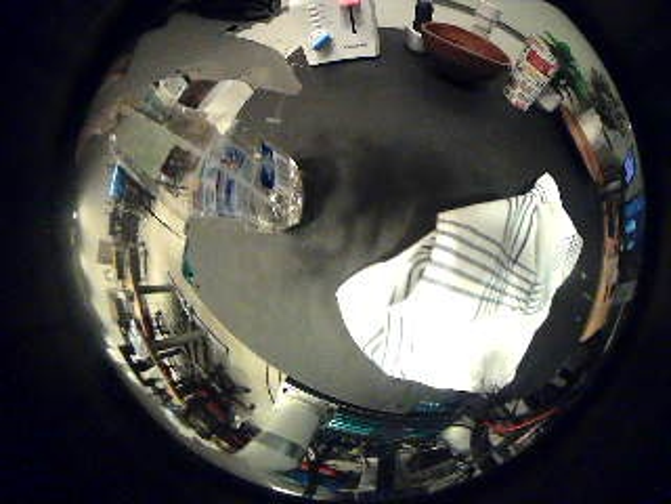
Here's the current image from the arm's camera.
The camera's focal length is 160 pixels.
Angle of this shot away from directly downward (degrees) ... 15°
